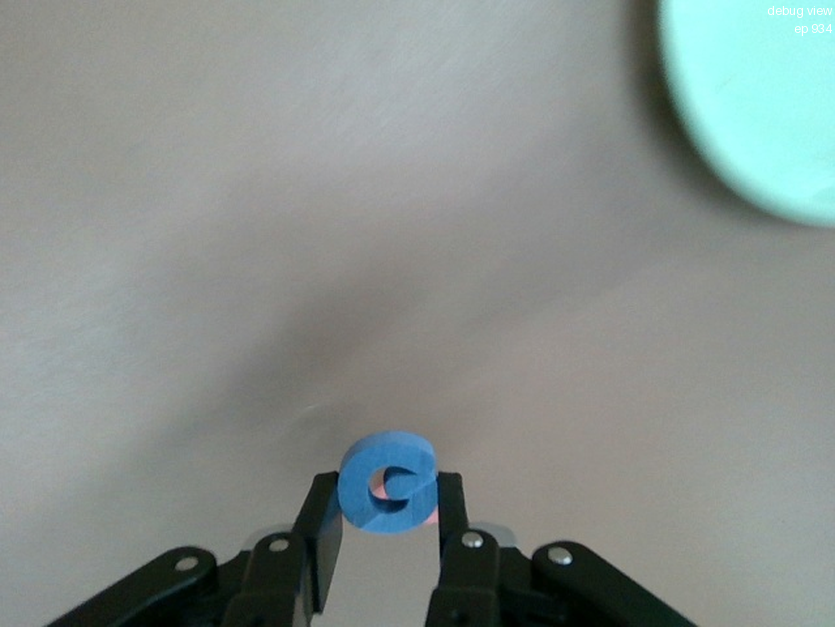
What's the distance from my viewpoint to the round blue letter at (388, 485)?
It's about 151 millimetres away.
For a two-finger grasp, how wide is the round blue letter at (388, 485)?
29 millimetres or so.
